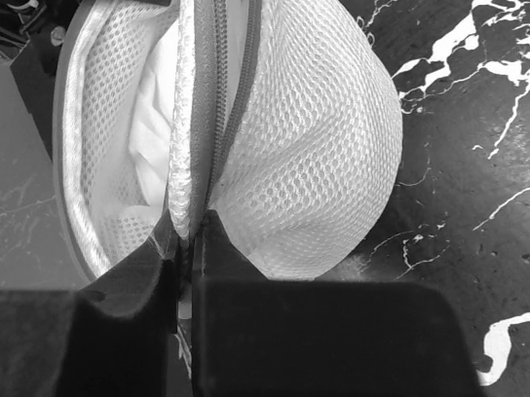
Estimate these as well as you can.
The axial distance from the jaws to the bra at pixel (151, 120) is 55 millimeters.
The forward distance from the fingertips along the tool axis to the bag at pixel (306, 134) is 21 millimeters.
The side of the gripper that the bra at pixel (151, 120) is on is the left.
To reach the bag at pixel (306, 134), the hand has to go right.
